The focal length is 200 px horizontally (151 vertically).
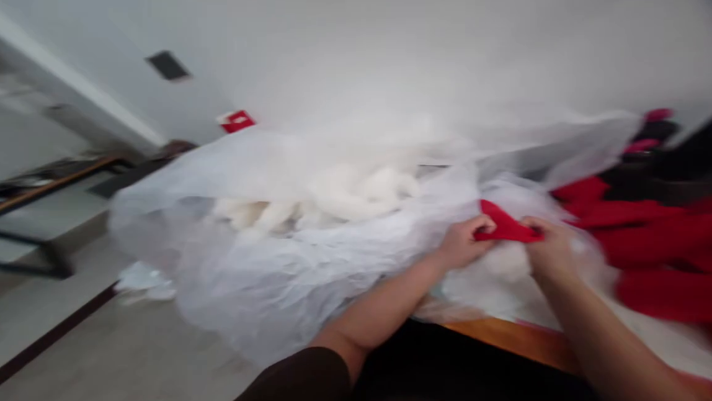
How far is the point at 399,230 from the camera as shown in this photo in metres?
0.341

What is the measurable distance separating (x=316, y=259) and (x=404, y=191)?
0.795ft

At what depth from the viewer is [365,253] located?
34.2 centimetres

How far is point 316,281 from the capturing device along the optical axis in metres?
0.358

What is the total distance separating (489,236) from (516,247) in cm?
3.5

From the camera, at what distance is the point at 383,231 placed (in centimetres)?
34.0

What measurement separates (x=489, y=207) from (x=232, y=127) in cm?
93.8

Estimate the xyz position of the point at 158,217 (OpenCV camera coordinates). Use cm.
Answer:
(-45.5, 5.2, 46.9)

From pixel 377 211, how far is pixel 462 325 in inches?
10.36

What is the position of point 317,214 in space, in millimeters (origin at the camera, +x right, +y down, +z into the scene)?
(-85, 42, 440)

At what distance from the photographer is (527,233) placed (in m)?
0.266

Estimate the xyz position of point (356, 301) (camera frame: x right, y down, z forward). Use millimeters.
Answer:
(1, 238, 345)

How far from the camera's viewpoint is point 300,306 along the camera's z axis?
34.7cm

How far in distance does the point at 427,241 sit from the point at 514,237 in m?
0.124

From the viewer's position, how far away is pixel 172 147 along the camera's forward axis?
1.386 m

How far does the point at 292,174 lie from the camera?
47.2 cm

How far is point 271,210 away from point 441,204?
1.215 feet

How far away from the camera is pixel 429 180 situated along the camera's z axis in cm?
42.7

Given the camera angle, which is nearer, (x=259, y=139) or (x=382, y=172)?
(x=382, y=172)
